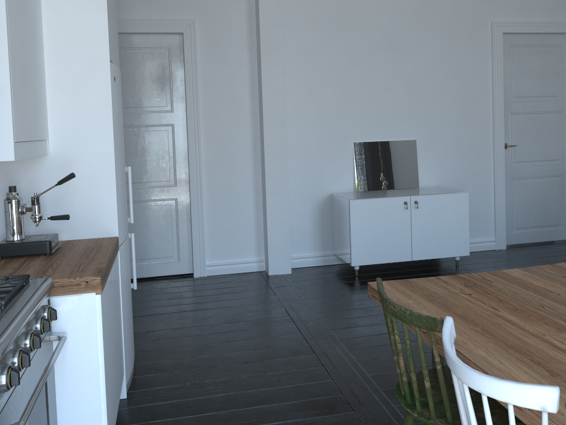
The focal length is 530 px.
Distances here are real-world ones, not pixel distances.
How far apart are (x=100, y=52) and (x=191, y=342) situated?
6.57 feet

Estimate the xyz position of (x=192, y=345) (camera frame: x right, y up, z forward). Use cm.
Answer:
(-60, -87, 363)

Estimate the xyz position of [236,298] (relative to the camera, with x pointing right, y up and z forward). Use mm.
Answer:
(-389, -717, 4548)

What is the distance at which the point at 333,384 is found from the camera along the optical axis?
3.05 m

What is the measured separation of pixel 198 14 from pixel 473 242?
374 centimetres

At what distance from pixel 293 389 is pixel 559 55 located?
4964 mm

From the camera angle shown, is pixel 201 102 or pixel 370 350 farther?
pixel 201 102

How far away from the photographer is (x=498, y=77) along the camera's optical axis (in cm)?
562

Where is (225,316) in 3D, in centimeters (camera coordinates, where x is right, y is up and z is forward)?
(-44, -78, 415)

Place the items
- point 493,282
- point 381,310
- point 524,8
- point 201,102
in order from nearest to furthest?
point 493,282
point 381,310
point 201,102
point 524,8

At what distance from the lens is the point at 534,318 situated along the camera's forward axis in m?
1.96

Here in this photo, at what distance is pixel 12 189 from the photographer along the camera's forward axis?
2.42 m

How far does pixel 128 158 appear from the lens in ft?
16.4

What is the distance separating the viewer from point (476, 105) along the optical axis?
222 inches

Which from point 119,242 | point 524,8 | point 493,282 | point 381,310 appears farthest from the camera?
point 524,8

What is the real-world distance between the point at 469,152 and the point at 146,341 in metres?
3.85

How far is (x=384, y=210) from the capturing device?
196 inches

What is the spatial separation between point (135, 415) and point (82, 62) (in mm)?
1812

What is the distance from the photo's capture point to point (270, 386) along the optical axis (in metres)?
3.05

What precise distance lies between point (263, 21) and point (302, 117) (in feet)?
3.33

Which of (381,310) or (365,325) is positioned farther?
(381,310)

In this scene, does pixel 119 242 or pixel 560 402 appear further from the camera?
pixel 119 242

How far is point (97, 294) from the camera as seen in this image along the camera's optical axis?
81.7 inches
